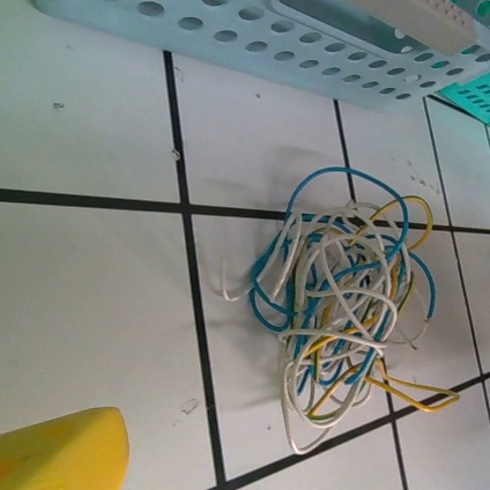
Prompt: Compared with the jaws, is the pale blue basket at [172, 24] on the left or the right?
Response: left

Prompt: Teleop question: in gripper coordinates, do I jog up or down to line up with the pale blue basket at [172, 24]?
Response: up

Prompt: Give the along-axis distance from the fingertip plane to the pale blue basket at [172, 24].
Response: approximately 11.0 cm

